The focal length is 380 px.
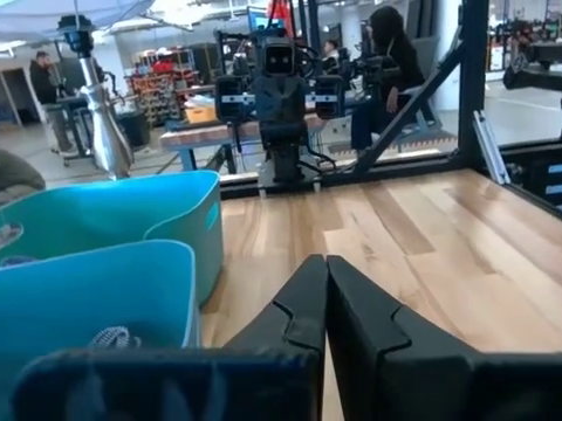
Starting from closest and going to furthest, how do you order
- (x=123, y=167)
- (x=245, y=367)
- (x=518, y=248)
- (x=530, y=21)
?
(x=245, y=367), (x=518, y=248), (x=123, y=167), (x=530, y=21)

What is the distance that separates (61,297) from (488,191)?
0.622 metres

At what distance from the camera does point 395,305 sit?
74 millimetres

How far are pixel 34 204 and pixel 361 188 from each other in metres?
0.531

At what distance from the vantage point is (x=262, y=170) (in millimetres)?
816

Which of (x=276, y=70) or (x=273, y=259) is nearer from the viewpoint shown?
(x=273, y=259)

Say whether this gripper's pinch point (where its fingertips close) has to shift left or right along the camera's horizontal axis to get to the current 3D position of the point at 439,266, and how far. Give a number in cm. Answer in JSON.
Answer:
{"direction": "right", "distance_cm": 17.2}

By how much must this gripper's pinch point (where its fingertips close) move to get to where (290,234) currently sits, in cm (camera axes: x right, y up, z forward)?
(0.2, -1.7, 47.1)

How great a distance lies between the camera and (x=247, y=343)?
0.197 ft

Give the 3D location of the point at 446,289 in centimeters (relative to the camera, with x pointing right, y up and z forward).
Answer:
(17.5, -8.3, 39.3)

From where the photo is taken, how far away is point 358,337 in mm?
70

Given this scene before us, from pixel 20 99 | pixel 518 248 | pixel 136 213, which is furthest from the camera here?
pixel 20 99

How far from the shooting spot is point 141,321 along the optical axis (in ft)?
1.069

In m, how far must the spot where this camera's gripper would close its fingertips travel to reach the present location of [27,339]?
0.315

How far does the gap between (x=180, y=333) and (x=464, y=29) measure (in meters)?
0.677

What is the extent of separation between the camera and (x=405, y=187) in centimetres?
69.9

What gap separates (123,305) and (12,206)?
0.948 ft

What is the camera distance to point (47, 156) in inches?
189.47

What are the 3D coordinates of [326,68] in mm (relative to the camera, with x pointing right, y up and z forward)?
(75, 235, 627)

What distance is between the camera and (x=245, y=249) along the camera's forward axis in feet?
1.805

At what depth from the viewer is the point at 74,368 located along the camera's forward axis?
34 millimetres

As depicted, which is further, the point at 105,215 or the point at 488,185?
the point at 488,185

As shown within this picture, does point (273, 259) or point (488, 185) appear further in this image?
point (488, 185)

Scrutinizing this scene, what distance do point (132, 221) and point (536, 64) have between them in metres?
0.908

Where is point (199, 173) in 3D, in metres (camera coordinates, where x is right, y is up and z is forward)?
(-0.109, 0.049, 0.513)

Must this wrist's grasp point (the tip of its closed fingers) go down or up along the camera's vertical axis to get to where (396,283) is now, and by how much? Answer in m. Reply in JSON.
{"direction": "down", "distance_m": 0.061}
